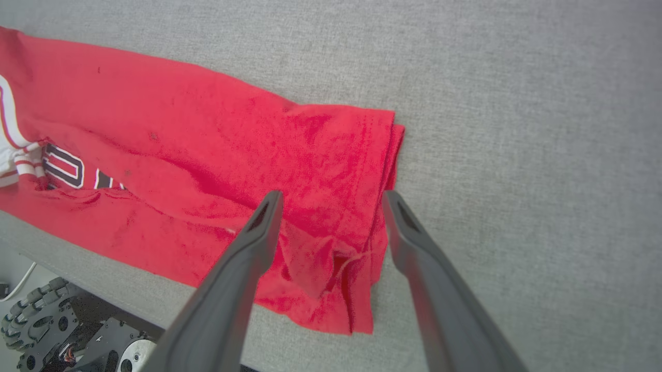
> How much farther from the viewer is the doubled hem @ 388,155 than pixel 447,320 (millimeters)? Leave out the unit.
86
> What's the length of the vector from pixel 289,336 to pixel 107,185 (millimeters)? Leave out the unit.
177
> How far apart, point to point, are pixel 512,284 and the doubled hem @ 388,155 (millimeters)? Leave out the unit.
96
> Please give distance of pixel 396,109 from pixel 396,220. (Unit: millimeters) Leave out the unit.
90
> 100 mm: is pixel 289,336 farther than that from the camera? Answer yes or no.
yes
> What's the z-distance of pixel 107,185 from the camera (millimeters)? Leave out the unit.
190
